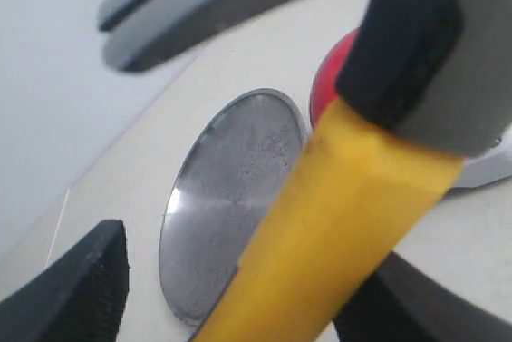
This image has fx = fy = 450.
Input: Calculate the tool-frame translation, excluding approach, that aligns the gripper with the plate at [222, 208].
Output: 0.3 centimeters right, 13.2 centimeters down
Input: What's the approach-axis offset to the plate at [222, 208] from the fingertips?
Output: 24.3 centimeters
